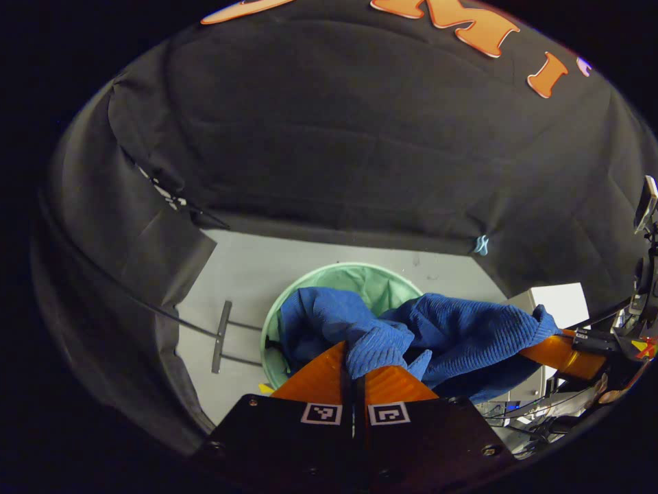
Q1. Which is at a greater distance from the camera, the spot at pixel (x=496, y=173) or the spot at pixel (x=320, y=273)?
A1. the spot at pixel (x=496, y=173)

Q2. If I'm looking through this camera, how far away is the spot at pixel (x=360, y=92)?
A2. 372mm

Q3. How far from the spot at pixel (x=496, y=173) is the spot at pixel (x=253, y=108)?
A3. 793mm

